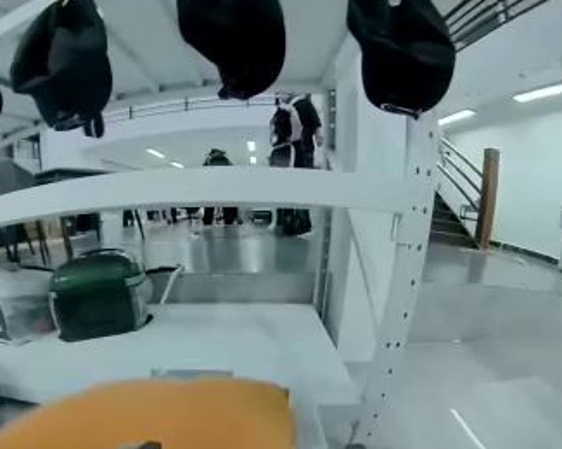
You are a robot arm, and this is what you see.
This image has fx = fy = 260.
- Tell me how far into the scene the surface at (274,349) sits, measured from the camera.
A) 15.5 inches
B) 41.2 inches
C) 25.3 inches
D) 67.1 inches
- C) 25.3 inches
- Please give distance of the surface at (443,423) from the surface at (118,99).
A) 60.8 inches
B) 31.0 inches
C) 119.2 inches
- A) 60.8 inches
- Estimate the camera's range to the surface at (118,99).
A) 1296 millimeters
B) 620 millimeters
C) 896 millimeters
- C) 896 millimeters
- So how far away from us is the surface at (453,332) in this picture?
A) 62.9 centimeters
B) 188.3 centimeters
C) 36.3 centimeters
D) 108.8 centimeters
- D) 108.8 centimeters
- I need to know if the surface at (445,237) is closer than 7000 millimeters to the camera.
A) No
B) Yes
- B) Yes
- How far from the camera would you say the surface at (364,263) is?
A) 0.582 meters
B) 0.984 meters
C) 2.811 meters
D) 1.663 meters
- A) 0.582 meters
